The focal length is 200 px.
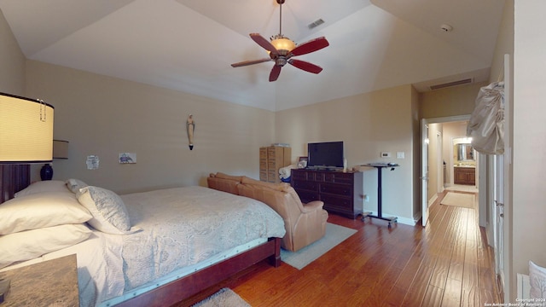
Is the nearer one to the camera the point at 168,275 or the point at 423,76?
the point at 168,275

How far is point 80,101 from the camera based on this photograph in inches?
131

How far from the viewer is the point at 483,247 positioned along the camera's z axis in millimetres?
2896

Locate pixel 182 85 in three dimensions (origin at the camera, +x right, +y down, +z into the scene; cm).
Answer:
(-193, -144, 429)

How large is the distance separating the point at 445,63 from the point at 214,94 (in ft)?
14.7

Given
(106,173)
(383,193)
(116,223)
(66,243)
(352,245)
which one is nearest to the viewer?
(66,243)

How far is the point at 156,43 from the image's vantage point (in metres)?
3.25

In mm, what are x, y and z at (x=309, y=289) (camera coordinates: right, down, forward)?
(366, 1375, 2047)

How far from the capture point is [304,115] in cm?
564

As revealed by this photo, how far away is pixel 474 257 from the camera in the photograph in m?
2.64

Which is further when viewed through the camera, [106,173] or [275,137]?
[275,137]

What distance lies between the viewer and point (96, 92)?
347 centimetres

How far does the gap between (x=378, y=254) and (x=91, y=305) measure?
2.96 meters

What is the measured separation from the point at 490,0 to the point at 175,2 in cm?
349

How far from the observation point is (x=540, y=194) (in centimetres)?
120

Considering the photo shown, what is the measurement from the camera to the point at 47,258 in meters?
1.19

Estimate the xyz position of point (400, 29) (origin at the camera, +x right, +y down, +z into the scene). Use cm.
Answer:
(194, -188, 307)

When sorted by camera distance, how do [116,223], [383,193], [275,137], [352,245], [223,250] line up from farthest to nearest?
[275,137], [383,193], [352,245], [223,250], [116,223]

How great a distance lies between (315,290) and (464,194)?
299 inches

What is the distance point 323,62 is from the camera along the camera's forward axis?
4.14 m

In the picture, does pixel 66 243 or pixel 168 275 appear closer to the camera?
pixel 66 243

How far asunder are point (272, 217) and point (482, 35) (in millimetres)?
3286

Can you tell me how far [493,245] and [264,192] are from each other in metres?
3.19
